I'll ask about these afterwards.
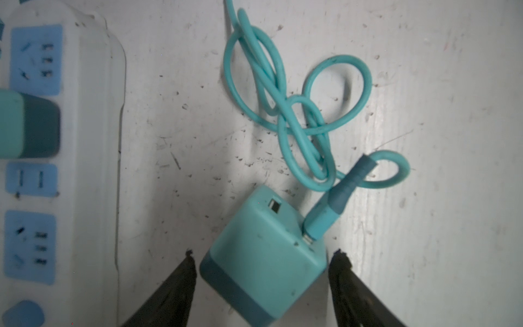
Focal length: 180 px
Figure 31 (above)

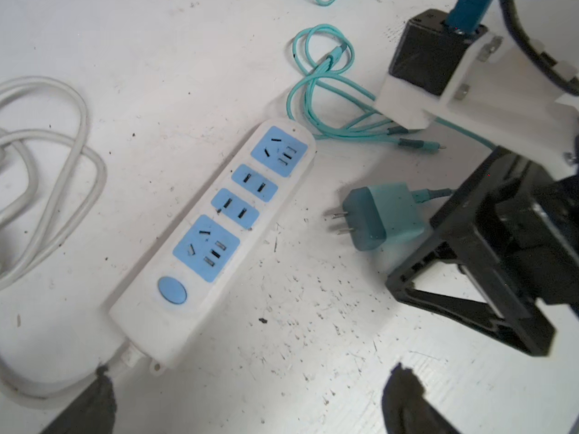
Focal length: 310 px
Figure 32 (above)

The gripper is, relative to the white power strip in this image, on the right.
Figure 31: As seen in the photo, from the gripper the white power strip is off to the left.
